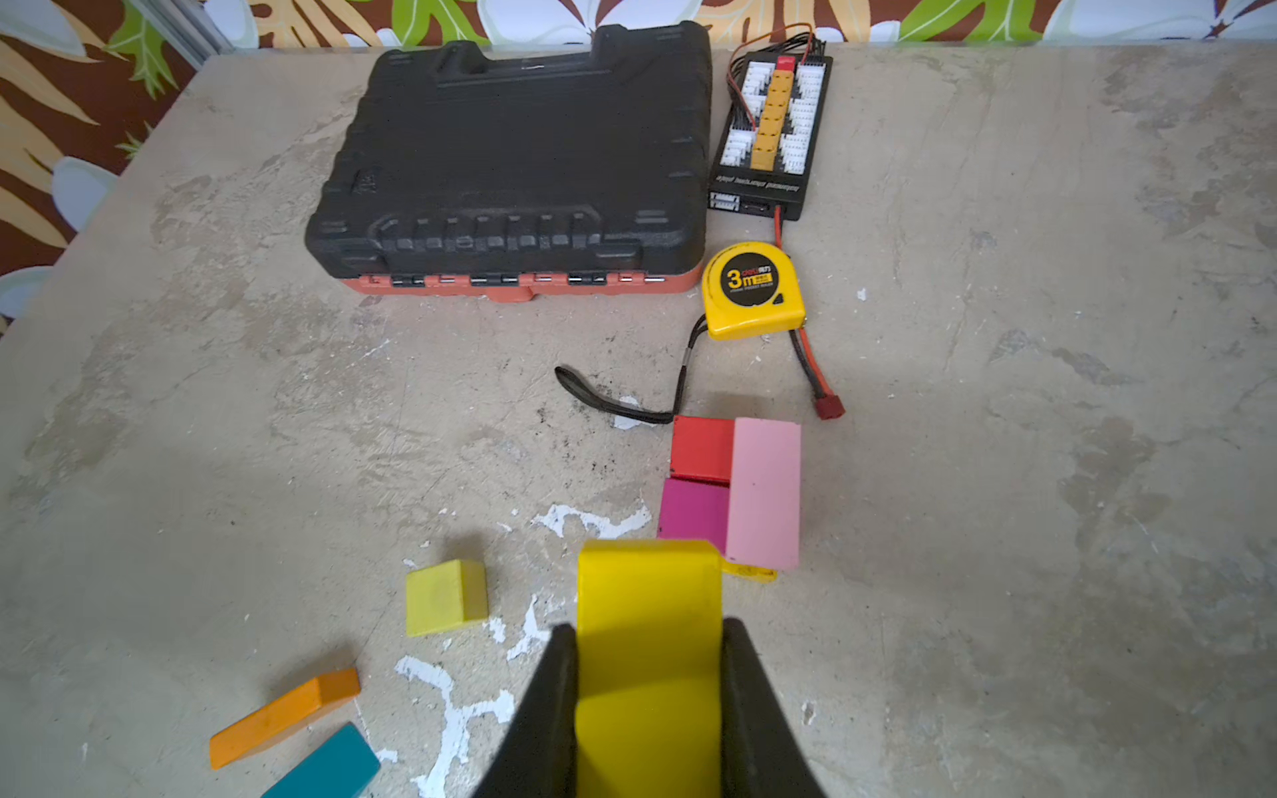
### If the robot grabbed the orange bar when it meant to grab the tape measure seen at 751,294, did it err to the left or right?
Left

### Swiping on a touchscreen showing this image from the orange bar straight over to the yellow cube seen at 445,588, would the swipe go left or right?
Right

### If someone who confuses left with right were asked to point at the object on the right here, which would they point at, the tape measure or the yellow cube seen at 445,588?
The yellow cube

